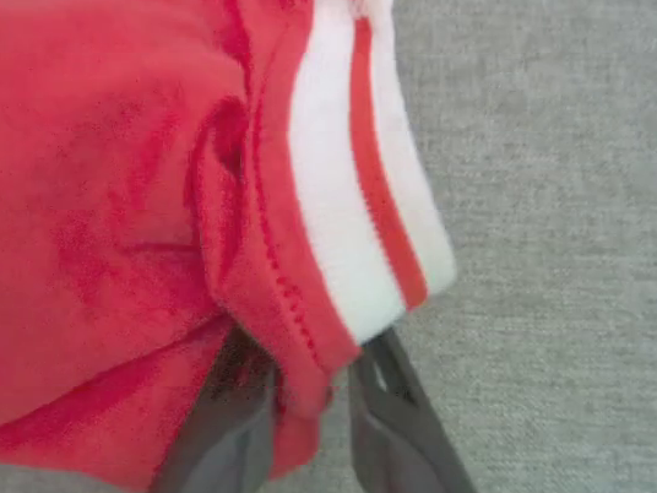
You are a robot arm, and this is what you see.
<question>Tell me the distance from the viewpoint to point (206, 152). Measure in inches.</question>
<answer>~4in.</answer>
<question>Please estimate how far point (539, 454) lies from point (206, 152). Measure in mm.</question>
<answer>~81mm.</answer>
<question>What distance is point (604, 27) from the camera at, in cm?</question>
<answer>~13cm.</answer>
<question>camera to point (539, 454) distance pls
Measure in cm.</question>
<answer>~11cm.</answer>
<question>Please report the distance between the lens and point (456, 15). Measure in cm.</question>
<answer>~14cm.</answer>
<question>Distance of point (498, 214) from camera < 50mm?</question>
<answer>Nope.</answer>
